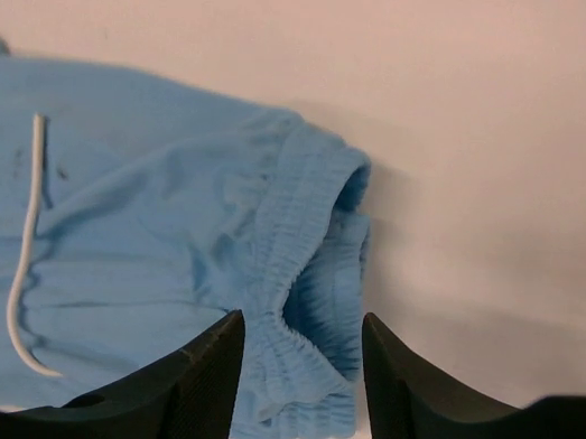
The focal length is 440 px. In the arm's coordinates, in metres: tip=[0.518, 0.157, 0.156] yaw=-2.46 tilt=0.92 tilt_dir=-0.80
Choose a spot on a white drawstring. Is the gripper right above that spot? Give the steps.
White drawstring: at (38, 122)
Going straight down, the gripper lands at: (332, 307)
Gap right in the image ≈ -0.198 m
Gap up in the image ≈ 0.122 m
Image right, in the arm's axes = (cos(yaw), sin(yaw)) = (cos(-2.46), sin(-2.46)) = (-0.777, -0.630)
Image up, in the arm's axes = (-sin(yaw), cos(yaw)) = (0.630, -0.777)
Move = gap right × image right + gap up × image up = -0.198 × (-0.777, -0.630) + 0.122 × (0.630, -0.777) = (0.231, 0.030) m
New position = tip + move = (0.518, 0.157) + (0.231, 0.030) = (0.749, 0.187) m
Distance to move = √(0.231² + 0.030²) = 0.233 m
Lined up (within 0.02 m)? 0.233 ≥ 0.02, so no
